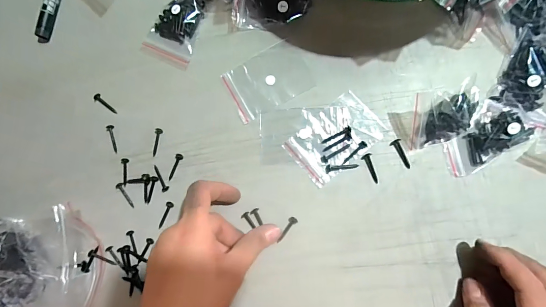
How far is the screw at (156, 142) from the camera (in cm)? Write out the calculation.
Opposite edges: (157, 128), (154, 156)
Real size ≈ 3.1 cm
Apparent size = √((157 - 154)² + (156 - 128)²) = 28 px
Focal length ≈ 310 px
Distance from the camera = focal length · real size / apparent size = 310 · 3.1 / 28 = 34.3 cm
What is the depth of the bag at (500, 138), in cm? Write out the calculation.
Opposite edges: (454, 176), (521, 109)
Real size ≈ 8.9 cm
Apparent size = √((521 - 454)² + (176 - 109)²) = 95 px
Distance from the camera = focal length · real size / apparent size = 310 · 8.9 / 95 = 29.0 cm
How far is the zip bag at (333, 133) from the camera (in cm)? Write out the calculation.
Opposite edges: (295, 161), (370, 109)
Real size ≈ 9.3 cm
Apparent size = √((370 - 295)² + (161 - 109)²) = 91 px
Distance from the camera = focal length · real size / apparent size = 310 · 9.3 / 91 = 31.7 cm
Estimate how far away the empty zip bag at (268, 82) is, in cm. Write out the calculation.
Opposite edges: (233, 99), (304, 60)
Real size ≈ 8.6 cm
Apparent size = √((304 - 233)² + (99 - 60)²) = 81 px
Distance from the camera = focal length · real size / apparent size = 310 · 8.6 / 81 = 32.9 cm
